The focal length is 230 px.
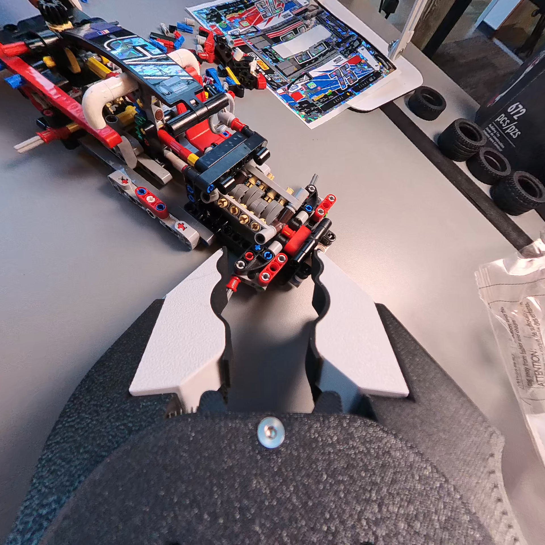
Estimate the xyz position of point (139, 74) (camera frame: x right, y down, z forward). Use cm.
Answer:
(-6.5, -9.8, 11.3)

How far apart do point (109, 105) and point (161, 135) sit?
0.045 meters

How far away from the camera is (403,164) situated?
242 millimetres

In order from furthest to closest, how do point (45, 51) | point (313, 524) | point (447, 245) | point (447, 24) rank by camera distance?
point (447, 24)
point (447, 245)
point (45, 51)
point (313, 524)

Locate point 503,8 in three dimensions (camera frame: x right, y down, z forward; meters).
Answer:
(2.241, -2.558, 2.220)

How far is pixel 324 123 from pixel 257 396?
258 millimetres

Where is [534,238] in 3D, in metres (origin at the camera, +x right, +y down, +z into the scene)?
(0.280, -0.037, 0.244)

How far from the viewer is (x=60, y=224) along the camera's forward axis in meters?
0.146

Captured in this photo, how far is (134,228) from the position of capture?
156 millimetres

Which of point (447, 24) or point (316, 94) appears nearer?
point (316, 94)

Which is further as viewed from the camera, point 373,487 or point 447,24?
point 447,24

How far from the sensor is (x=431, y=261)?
0.202m

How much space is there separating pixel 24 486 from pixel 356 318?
16.4cm

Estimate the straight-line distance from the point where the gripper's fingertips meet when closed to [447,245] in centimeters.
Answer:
17.5

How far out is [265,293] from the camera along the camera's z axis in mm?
159

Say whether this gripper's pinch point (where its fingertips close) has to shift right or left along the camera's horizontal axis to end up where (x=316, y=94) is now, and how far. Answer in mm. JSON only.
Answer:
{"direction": "right", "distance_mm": 48}

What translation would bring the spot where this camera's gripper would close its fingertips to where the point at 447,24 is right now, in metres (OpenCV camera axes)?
(1.010, -1.418, 1.167)

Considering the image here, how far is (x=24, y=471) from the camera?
0.104 m

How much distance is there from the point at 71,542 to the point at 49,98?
0.192 metres

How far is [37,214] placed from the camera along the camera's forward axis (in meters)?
0.146

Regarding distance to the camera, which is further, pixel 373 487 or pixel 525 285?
pixel 525 285

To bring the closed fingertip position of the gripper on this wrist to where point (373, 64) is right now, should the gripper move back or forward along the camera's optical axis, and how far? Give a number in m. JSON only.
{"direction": "forward", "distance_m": 0.121}

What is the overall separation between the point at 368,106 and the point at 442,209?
0.143 m

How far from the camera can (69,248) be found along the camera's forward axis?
0.467ft

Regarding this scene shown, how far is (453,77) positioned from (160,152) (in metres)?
2.765

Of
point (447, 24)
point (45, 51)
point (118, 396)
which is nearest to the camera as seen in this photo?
point (118, 396)

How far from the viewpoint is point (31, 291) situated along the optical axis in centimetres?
13.0
